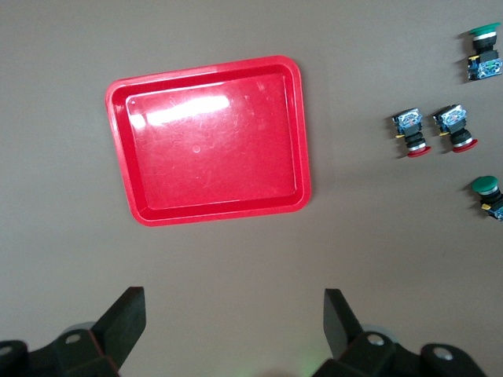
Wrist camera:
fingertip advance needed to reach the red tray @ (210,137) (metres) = 0.400
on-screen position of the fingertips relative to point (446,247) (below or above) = below
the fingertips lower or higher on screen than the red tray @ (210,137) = lower
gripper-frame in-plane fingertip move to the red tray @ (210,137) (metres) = left by 0.070, then up by 0.126
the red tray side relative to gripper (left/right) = left
